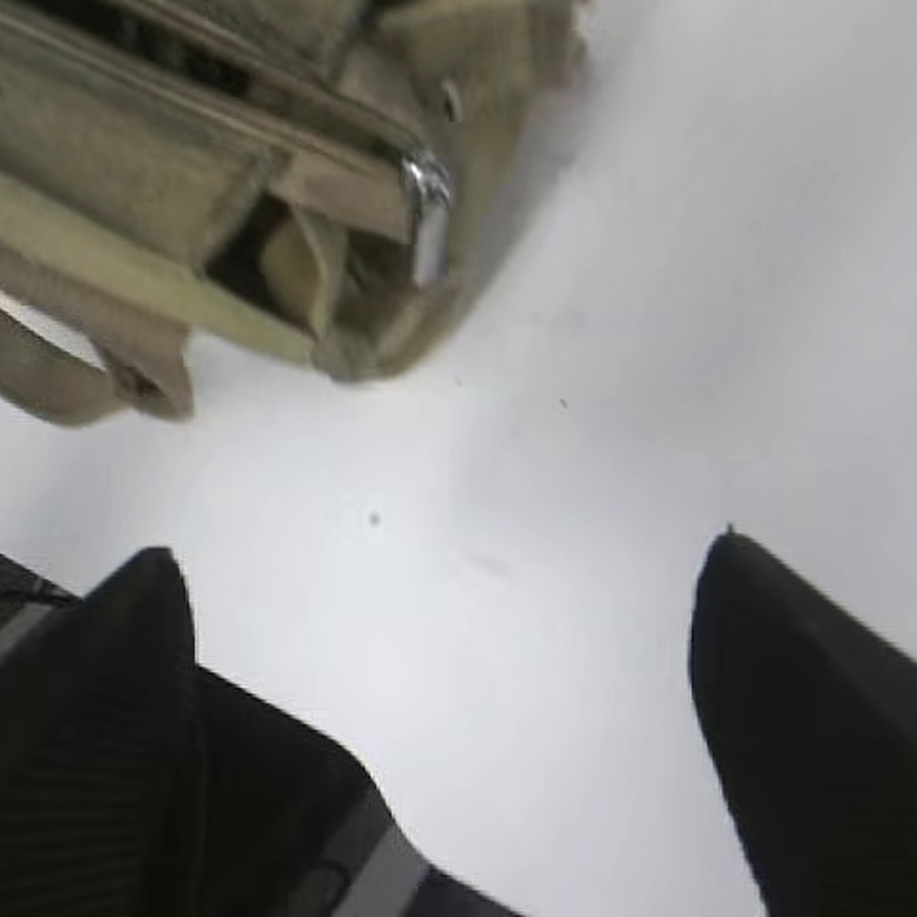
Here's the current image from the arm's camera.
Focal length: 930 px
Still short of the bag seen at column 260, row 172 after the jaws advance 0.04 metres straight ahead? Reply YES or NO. YES
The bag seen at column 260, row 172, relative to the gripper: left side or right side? left
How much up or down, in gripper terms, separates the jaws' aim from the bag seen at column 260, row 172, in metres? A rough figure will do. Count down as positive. -0.04
